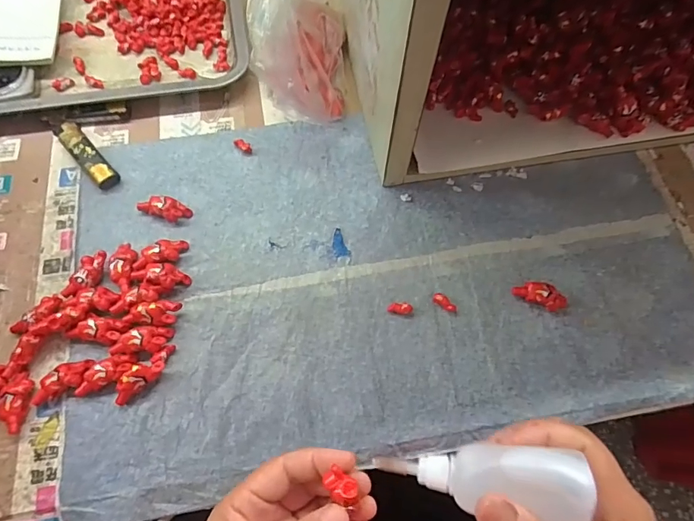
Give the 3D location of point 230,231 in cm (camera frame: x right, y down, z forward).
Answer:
(-9.7, -2.4, 36.9)

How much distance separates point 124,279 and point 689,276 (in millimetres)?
455

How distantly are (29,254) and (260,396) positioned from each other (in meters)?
0.223

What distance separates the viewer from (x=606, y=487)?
21.5 cm

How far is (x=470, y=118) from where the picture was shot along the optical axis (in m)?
0.407

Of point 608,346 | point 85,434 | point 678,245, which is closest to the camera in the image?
point 85,434

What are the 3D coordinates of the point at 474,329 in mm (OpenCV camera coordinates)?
(99, 53, 343)

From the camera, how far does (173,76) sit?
42.8cm

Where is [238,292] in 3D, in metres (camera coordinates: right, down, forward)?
(-0.085, 0.025, 0.349)

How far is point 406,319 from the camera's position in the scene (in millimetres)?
344

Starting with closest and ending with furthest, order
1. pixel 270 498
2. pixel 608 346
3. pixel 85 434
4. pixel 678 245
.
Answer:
pixel 270 498, pixel 85 434, pixel 608 346, pixel 678 245

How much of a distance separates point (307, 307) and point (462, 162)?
0.612 feet

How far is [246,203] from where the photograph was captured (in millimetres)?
380

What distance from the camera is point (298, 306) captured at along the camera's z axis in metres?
0.345

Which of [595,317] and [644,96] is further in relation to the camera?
[644,96]

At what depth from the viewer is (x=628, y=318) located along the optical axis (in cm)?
34.9

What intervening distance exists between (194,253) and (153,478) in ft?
0.542

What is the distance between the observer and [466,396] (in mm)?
322

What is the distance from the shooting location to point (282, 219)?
0.374 meters

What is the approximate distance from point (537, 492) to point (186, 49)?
1.541ft

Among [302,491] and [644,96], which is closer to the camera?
[302,491]

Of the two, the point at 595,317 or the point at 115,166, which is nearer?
the point at 595,317

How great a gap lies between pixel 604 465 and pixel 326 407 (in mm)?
172
